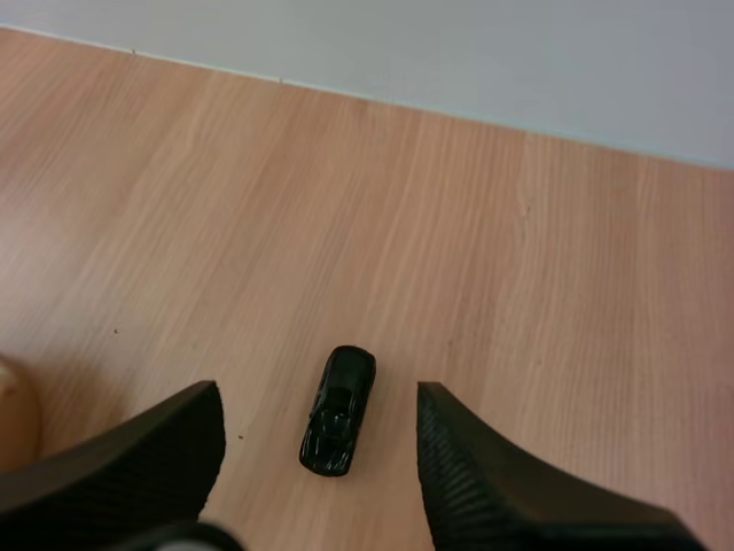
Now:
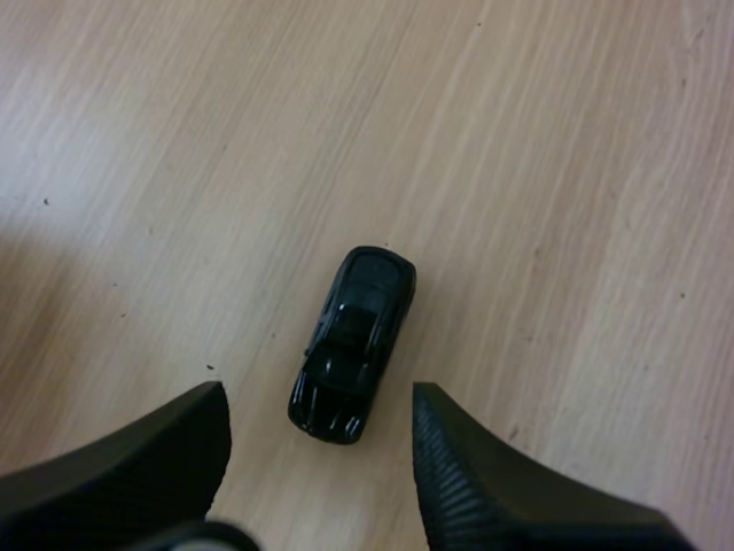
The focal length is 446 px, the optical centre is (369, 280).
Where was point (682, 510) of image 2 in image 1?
hidden
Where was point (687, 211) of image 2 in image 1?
[536, 310]
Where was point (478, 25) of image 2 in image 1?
[401, 205]
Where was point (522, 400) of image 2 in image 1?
hidden
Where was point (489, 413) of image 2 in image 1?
hidden
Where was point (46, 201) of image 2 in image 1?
[116, 331]
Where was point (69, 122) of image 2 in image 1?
[132, 276]
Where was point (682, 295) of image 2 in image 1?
[540, 361]
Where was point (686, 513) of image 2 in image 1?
hidden
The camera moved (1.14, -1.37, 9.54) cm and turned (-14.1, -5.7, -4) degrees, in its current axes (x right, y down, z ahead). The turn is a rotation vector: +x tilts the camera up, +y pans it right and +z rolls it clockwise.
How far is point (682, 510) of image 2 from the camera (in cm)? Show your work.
Same point in image 1: hidden, so can't triangulate
Depth by eye ≈ 14.6 cm
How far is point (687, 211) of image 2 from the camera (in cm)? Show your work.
Same point in image 1: (536, 310)
Lens distortion: small
Corrected for the turn = (536, 310) rotated by (14.1, 5.7, 4) degrees = (592, 212)
Parallax in x = 592 − 687 = -95 px
Pixels from centre = 592 − 369 = 223 px
Depth = (focal length × move right − pixels from centre × move ahead) ÷ parallax = (446 × 1.14 − 223 × 9.54) ÷ (-95) = (508.44 − 2127.42) ÷ (-95) = -1618.98 ÷ (-95) = 17.0 cm
